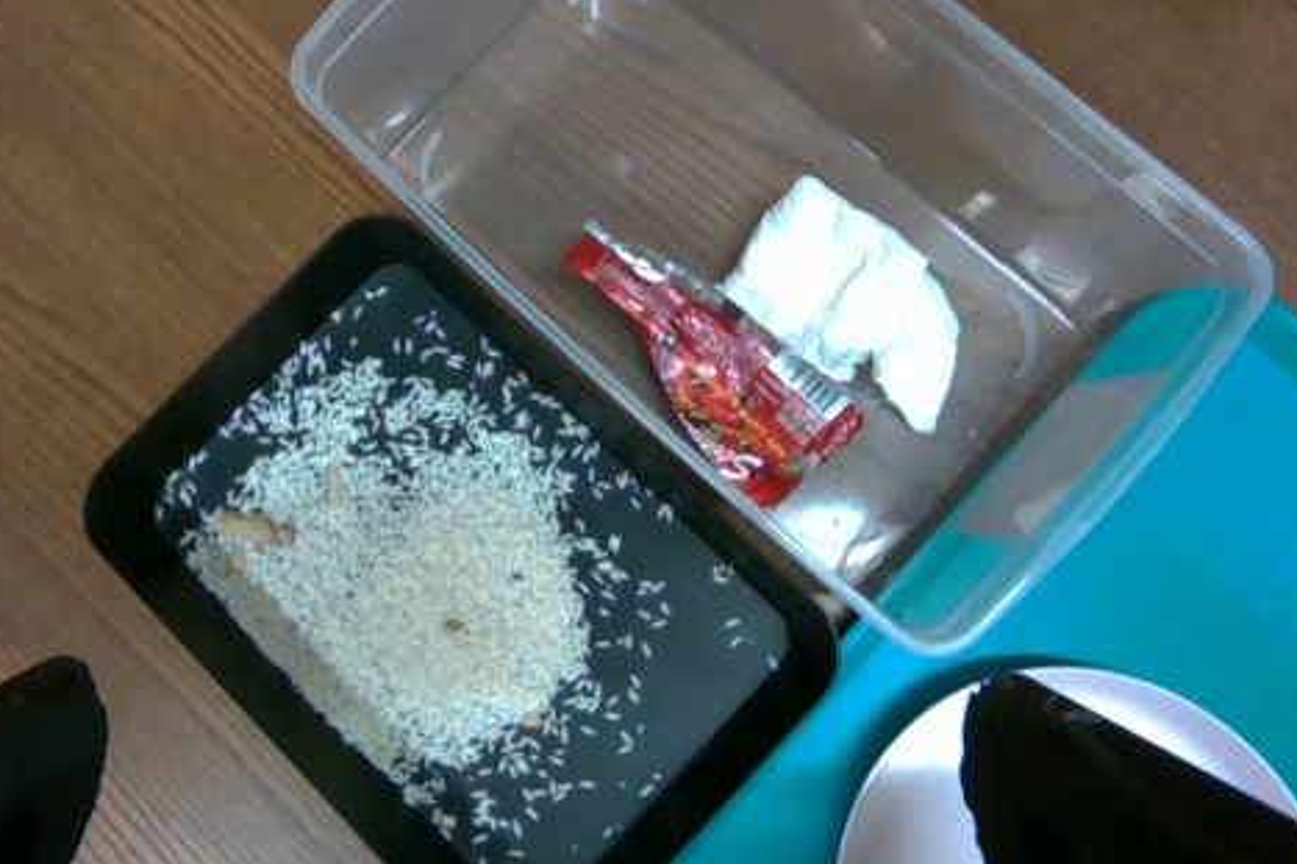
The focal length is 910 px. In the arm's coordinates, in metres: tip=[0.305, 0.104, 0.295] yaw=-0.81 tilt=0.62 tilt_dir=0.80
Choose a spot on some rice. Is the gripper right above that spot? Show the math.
Rice: pixel (409, 609)
Going straight down, the gripper lands at: (556, 586)
Offset right in the picture ≈ -0.064 m
Offset up in the picture ≈ -0.011 m
Picture right, in the arm's axes = (cos(yaw), sin(yaw)) = (cos(-0.81), sin(-0.81)) = (0.689, -0.724)
Picture up, in the arm's axes = (-sin(yaw), cos(yaw)) = (0.724, 0.689)
Move = offset right * picture right + offset up * picture up = -0.064 * (0.689, -0.724) + (-0.011) * (0.724, 0.689) = (-0.052, 0.039) m
Goal = tip + move = (0.305, 0.104) + (-0.052, 0.039) = (0.253, 0.143) m
Distance to move = sqrt((-0.052)^2 + 0.039^2) = 0.065 m
Lined up (within 0.02 m)? 0.065 >= 0.02, so no
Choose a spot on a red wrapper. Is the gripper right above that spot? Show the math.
Red wrapper: pixel (773, 418)
Going straight down, the gripper lands at: (556, 586)
Offset right in the picture ≈ 0.087 m
Offset up in the picture ≈ 0.068 m
Picture right, in the arm's axes = (cos(yaw), sin(yaw)) = (cos(-0.81), sin(-0.81)) = (0.689, -0.724)
Picture up, in the arm's axes = (-sin(yaw), cos(yaw)) = (0.724, 0.689)
Move = offset right * picture right + offset up * picture up = 0.087 * (0.689, -0.724) + 0.068 * (0.724, 0.689) = (0.109, -0.016) m
Goal = tip + move = (0.305, 0.104) + (0.109, -0.016) = (0.414, 0.088) m
Distance to move = sqrt(0.109^2 + (-0.016)^2) = 0.110 m
Lined up (within 0.02 m)? 0.110 >= 0.02, so no
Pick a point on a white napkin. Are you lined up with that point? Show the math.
White napkin: pixel (829, 281)
Going straight down, the gripper lands at: (556, 586)
Offset right in the picture ≈ 0.112 m
Offset up in the picture ≈ 0.125 m
Picture right, in the arm's axes = (cos(yaw), sin(yaw)) = (cos(-0.81), sin(-0.81)) = (0.689, -0.724)
Picture up, in the arm's axes = (-sin(yaw), cos(yaw)) = (0.724, 0.689)
Move = offset right * picture right + offset up * picture up = 0.112 * (0.689, -0.724) + 0.125 * (0.724, 0.689) = (0.168, 0.005) m
Goal = tip + move = (0.305, 0.104) + (0.168, 0.005) = (0.473, 0.109) m
Distance to move = sqrt(0.168^2 + 0.005^2) = 0.168 m
Lined up (within 0.02 m)? 0.168 >= 0.02, so no
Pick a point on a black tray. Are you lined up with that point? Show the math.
Black tray: pixel (712, 734)
Going straight down, the gripper lands at: (556, 586)
Offset right in the picture ≈ 0.066 m
Offset up in the picture ≈ -0.061 m
Picture right, in the arm's axes = (cos(yaw), sin(yaw)) = (cos(-0.81), sin(-0.81)) = (0.689, -0.724)
Picture up, in the arm's axes = (-sin(yaw), cos(yaw)) = (0.724, 0.689)
Move = offset right * picture right + offset up * picture up = 0.066 * (0.689, -0.724) + (-0.061) * (0.724, 0.689) = (0.001, -0.090) m
Goal = tip + move = (0.305, 0.104) + (0.001, -0.090) = (0.306, 0.014) m
Distance to move = sqrt(0.001^2 + (-0.090)^2) = 0.090 m
Lined up (within 0.02 m)? 0.090 >= 0.02, so no
